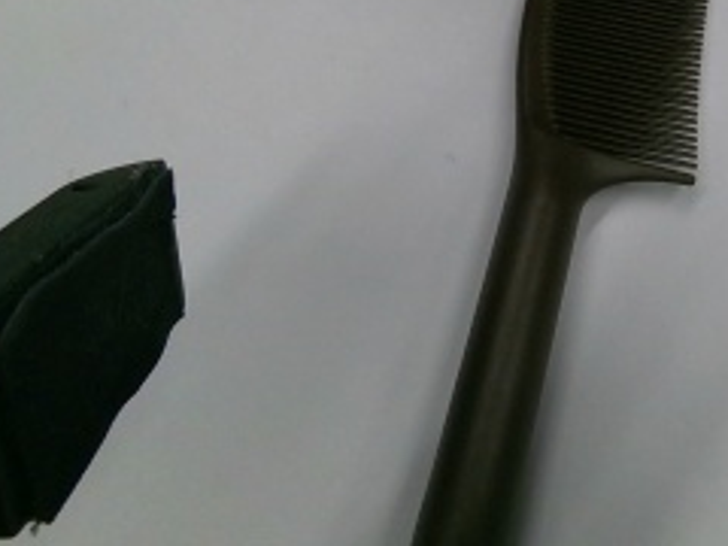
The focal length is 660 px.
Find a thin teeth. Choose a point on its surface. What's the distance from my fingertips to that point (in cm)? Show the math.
Where the fingertips would meet: pixel (511, 226), depth ≈ 11.4 cm
Thin teeth: pixel (626, 28), depth ≈ 18.8 cm
Forward = object depth − fingertip depth = 18.8 − 11.4 = 7.4 cm
Right of the fingertips ≈ 3.9 cm
Down from the fingertips ≈ -5.1 cm
Total distance = √(forward² + right² + down²) = √(7.4² + 3.9² + (-5.1)²) = 9.8 cm
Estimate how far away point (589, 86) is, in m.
0.180
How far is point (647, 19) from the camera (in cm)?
19.0
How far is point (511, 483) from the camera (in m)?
0.140
